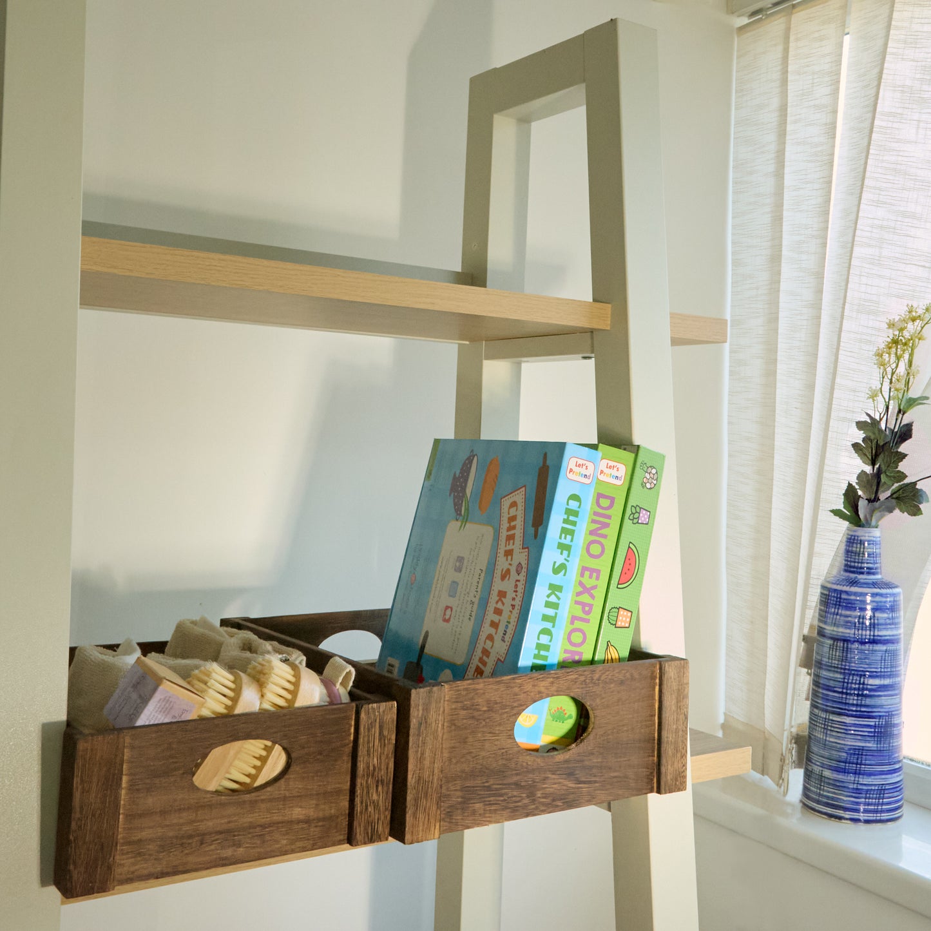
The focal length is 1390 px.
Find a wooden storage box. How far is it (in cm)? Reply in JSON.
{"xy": [482, 741], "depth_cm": 111.8}
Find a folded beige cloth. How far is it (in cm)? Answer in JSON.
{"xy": [224, 644], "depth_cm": 118.7}
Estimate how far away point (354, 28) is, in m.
1.647
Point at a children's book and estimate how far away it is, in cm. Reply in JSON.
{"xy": [584, 602], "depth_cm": 121.8}
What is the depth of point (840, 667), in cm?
173.9
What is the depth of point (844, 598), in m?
1.736
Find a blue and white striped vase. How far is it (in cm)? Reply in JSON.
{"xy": [857, 692], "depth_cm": 172.7}
